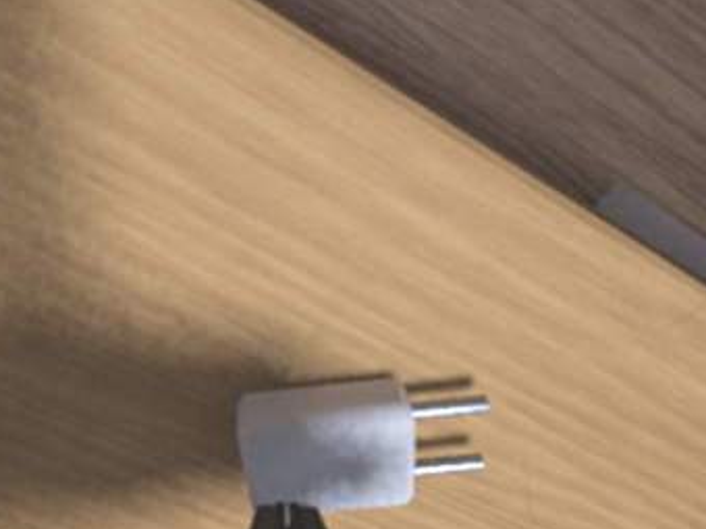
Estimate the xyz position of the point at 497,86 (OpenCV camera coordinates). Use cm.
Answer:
(17.3, -22.3, 83.0)

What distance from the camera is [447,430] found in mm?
165

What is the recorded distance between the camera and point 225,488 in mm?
164

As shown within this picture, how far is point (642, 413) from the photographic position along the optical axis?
17.2cm

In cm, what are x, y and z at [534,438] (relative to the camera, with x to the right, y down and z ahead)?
(4.6, 4.6, 17.1)

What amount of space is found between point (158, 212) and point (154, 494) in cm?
8.5

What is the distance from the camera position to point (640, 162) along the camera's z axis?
91.6 cm

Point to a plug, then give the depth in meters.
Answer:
[343,444], 0.141 meters

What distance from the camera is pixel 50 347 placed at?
5.30 inches

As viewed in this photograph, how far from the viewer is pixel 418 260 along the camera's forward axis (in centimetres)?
14.0

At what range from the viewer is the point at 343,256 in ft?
0.447

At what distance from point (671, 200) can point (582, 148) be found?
0.162 meters

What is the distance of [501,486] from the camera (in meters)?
0.178
